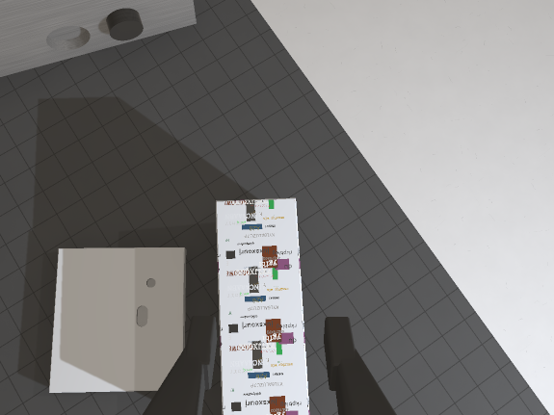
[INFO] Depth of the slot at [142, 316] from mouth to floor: 0.5 cm
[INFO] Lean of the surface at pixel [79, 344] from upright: 90 deg
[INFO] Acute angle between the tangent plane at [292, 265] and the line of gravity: 90 deg
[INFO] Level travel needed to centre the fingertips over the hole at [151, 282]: 8.9 cm
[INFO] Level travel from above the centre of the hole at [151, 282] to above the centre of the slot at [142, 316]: 2.8 cm
